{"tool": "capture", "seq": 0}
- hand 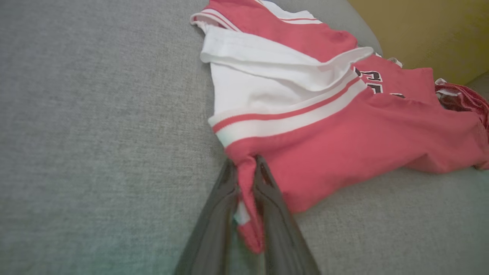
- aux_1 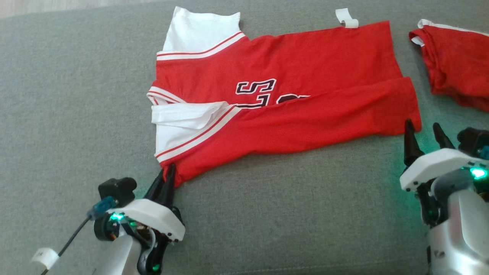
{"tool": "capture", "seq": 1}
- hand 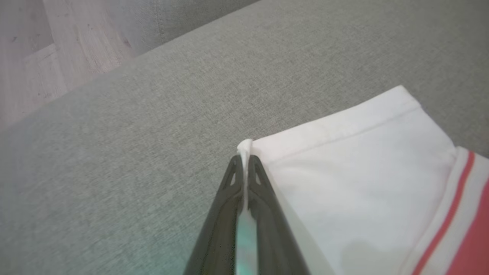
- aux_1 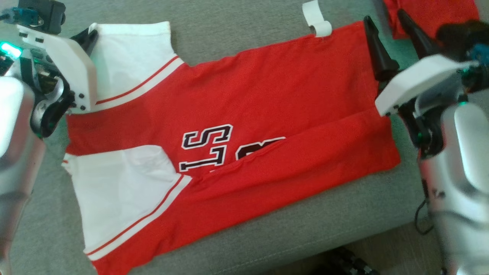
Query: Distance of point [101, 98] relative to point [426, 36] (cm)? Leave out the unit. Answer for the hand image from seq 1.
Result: 25.8
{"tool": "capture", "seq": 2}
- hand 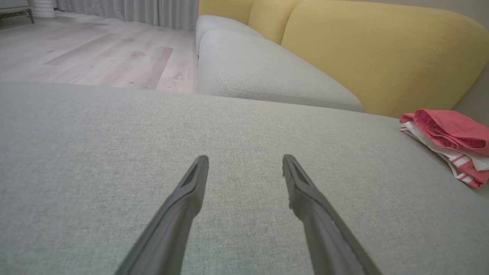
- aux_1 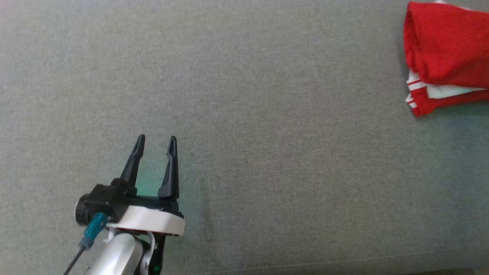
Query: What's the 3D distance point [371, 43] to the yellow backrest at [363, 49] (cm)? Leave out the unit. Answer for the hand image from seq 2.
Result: 3.8
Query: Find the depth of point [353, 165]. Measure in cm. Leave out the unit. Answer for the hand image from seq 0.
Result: 12.3
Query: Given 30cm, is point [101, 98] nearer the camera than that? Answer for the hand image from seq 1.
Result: Yes.
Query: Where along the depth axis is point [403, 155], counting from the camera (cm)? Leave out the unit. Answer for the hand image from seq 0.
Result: 14.6
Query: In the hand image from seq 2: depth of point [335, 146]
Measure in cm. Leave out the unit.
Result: 26.8
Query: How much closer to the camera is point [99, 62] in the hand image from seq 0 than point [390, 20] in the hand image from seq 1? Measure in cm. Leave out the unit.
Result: 4.9
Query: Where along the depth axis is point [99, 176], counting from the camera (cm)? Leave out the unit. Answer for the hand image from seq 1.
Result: 10.7
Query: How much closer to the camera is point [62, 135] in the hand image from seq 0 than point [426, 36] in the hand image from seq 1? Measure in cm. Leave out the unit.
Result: 6.4
